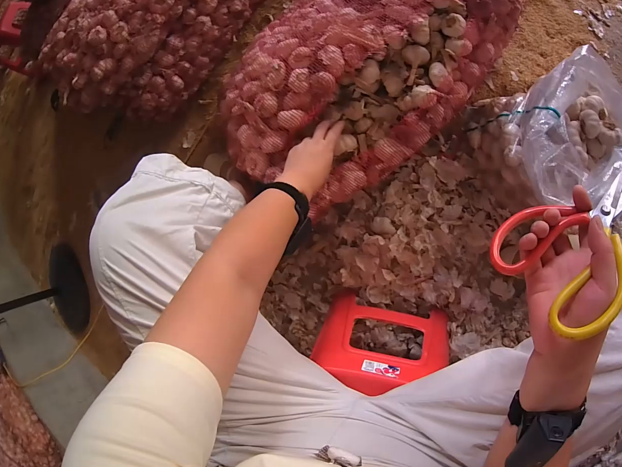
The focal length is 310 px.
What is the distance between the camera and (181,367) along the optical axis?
0.19m

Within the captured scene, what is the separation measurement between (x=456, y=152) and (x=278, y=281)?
21.25 inches

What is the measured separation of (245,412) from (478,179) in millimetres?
643

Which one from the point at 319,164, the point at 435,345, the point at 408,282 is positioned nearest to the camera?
the point at 319,164

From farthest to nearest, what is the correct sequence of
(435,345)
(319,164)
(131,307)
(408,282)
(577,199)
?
(408,282)
(435,345)
(319,164)
(131,307)
(577,199)

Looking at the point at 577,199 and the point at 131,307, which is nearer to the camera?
the point at 577,199

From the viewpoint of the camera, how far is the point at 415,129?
529 mm

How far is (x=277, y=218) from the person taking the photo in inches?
15.06

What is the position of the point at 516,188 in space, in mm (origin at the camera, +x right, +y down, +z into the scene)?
(389, -88, 497)

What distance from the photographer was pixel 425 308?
676 millimetres

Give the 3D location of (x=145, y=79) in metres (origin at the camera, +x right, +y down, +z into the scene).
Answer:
(-0.446, -0.397, 0.657)

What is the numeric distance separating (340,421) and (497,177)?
0.52 meters

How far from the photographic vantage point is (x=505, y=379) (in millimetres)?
284

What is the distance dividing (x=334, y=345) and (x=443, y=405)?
0.24 m

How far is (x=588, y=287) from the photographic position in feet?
0.54

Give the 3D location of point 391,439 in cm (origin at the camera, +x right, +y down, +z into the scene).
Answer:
(8.5, 23.7, 29.2)

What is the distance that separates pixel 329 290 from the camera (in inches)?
30.03

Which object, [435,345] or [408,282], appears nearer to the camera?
[435,345]

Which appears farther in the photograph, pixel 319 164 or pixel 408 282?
pixel 408 282

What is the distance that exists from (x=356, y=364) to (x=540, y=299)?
1.054ft

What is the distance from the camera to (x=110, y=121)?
77.5 centimetres

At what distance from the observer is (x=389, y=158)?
0.55 metres

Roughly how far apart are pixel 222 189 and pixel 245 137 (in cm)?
10.7
